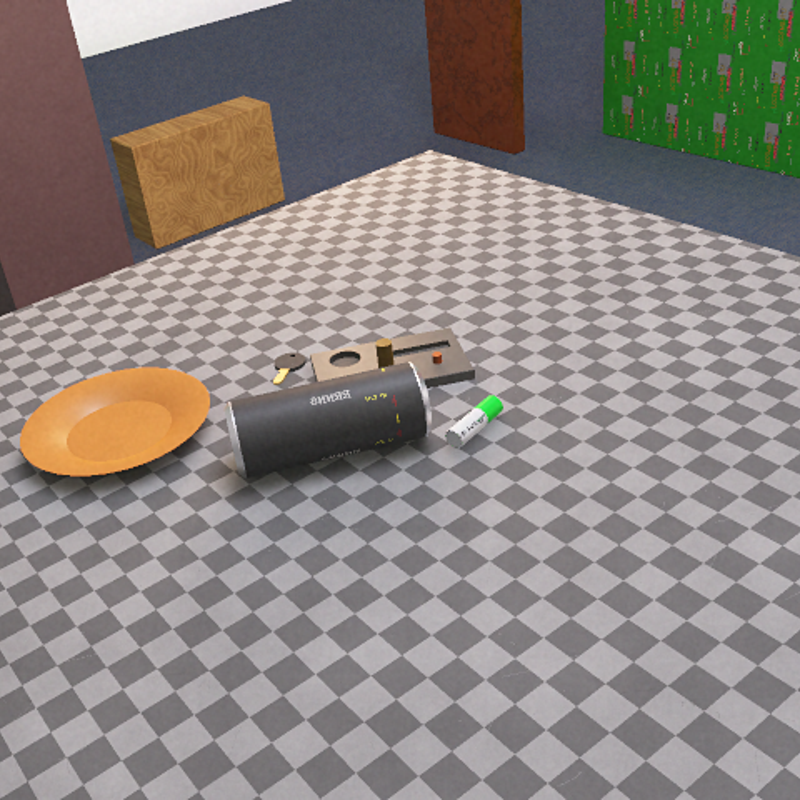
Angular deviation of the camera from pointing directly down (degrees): 57
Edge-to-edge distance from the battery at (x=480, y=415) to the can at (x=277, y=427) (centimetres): 1.0
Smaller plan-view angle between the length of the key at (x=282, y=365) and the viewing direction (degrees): 1
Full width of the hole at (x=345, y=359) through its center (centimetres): 2.5
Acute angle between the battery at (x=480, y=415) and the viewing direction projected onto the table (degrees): 41
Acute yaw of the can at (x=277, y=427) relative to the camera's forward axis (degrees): 78
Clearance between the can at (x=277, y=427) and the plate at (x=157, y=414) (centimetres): 3.0
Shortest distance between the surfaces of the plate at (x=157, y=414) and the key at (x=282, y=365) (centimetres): 5.4
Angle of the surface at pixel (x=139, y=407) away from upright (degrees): 88
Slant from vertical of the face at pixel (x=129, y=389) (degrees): 67
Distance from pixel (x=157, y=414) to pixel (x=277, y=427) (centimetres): 14.5
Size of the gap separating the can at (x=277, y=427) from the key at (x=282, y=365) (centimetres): 7.8
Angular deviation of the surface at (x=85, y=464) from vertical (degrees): 71
